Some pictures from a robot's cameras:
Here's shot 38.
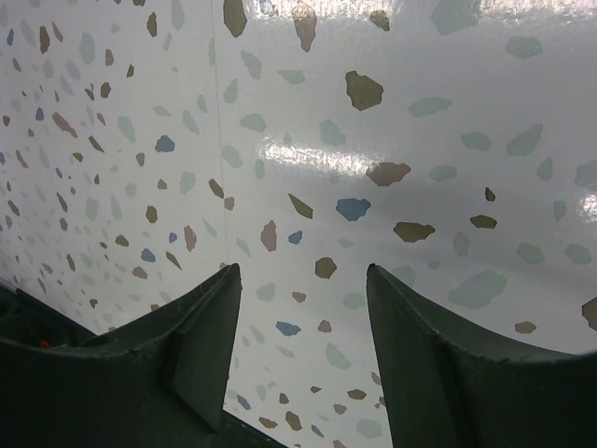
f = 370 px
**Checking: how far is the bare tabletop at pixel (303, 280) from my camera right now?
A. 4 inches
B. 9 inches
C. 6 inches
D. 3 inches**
B. 9 inches

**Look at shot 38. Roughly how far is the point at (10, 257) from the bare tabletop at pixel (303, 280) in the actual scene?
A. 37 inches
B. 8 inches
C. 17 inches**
C. 17 inches

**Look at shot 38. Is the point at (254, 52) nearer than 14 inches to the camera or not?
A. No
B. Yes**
B. Yes

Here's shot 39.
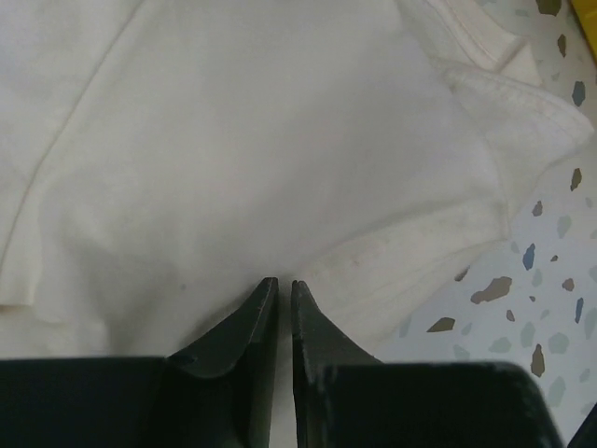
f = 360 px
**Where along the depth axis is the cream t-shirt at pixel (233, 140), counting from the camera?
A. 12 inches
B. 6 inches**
B. 6 inches

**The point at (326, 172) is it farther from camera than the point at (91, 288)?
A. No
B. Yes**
B. Yes

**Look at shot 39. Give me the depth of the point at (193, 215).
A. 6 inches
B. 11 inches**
A. 6 inches

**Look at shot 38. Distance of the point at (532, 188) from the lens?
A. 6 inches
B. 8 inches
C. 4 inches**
A. 6 inches

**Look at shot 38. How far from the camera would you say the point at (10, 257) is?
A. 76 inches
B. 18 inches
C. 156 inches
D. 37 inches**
B. 18 inches

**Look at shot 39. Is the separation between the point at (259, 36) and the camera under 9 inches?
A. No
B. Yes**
B. Yes

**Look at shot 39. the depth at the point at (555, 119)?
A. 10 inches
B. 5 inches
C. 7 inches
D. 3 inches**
C. 7 inches

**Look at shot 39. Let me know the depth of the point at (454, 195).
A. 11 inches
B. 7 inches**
B. 7 inches

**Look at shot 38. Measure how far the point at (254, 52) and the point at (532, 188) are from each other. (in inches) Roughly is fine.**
6 inches

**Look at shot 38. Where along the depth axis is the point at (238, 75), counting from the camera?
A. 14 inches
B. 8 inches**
B. 8 inches

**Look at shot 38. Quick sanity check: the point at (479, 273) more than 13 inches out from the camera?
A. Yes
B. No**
B. No

